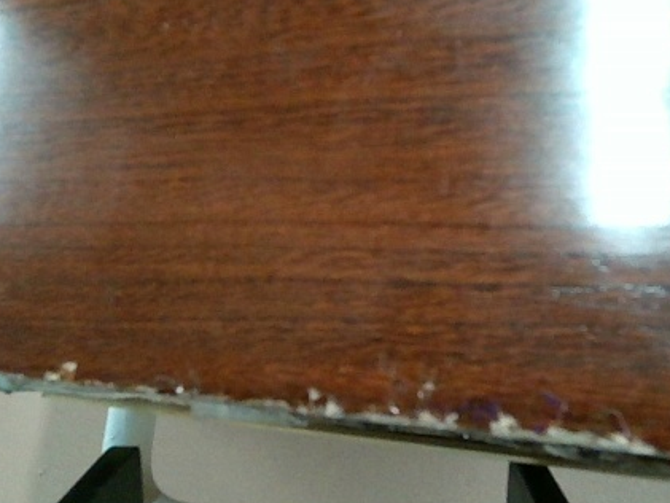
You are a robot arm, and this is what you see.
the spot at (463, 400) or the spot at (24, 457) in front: spot at (463, 400)
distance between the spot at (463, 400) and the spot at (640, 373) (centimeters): 2.5
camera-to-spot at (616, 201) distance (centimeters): 9.1
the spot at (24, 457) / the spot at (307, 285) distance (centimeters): 30.9
